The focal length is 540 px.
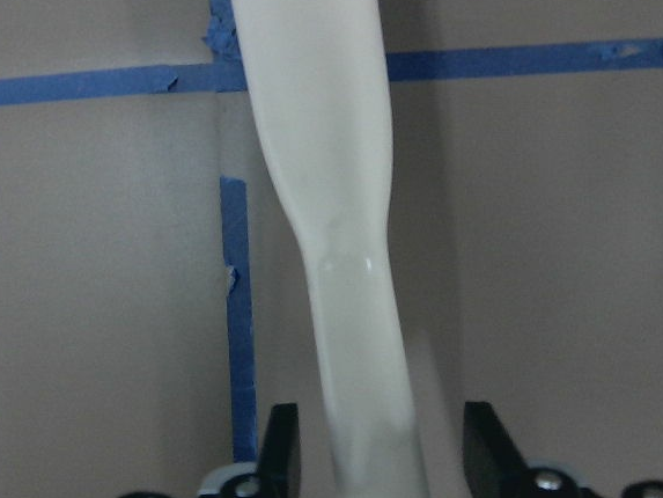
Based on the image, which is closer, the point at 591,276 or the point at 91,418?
the point at 591,276

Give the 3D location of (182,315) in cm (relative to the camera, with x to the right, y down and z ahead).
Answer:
(-5.9, 2.6, 21.4)

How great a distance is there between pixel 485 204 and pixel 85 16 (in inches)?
6.52

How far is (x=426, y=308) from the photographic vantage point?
0.202 metres

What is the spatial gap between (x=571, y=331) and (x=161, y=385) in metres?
0.161

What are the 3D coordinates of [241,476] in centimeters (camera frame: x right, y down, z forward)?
(-1.9, 4.8, 11.4)

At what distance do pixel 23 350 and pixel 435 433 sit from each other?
0.566 ft

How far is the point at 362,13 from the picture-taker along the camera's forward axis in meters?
0.144

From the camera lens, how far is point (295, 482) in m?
0.137

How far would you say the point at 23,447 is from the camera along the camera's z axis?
23.3cm

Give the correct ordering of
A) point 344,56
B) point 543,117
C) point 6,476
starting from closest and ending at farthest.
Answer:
1. point 344,56
2. point 543,117
3. point 6,476

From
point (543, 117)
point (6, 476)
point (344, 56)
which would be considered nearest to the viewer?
point (344, 56)

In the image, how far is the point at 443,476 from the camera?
21.1 cm

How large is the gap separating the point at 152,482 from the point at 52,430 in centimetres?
4.8

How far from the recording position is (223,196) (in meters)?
0.205

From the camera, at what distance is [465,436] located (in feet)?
0.498

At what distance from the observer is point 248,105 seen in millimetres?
199

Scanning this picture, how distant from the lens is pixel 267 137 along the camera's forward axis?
15.3 cm

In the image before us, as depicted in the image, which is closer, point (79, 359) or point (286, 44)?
point (286, 44)

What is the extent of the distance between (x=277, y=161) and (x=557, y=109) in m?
0.103

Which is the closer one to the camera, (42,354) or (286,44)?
(286,44)

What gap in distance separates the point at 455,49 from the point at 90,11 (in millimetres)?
137

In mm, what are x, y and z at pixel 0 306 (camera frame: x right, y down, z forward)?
(-137, 24, 224)
